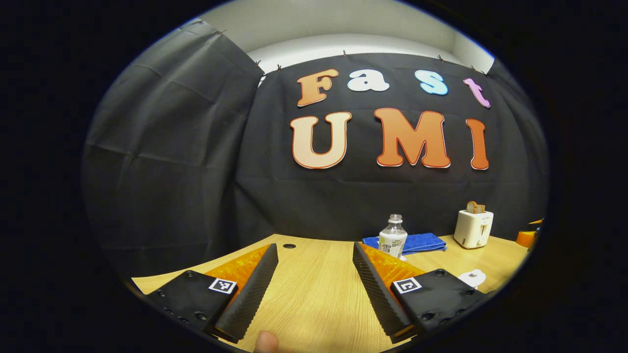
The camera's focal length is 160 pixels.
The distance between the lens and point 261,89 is 0.950 m.
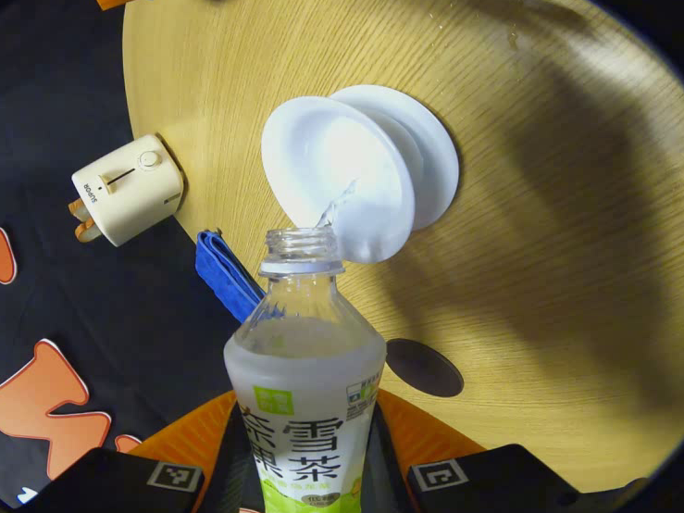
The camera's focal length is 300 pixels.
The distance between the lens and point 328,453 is 0.089 m.
